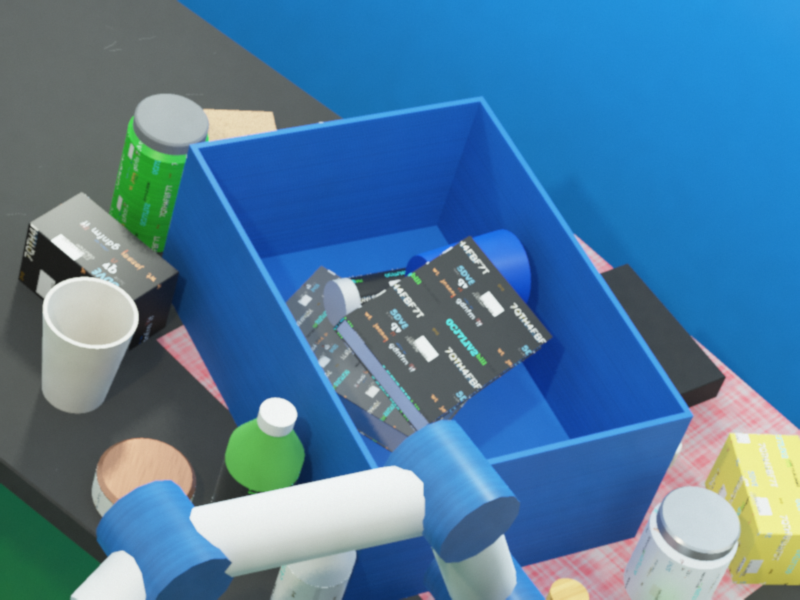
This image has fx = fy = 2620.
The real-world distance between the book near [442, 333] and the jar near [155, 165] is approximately 0.31 metres.
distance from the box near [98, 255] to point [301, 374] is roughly 0.25 metres
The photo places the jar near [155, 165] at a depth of 2.36 metres.
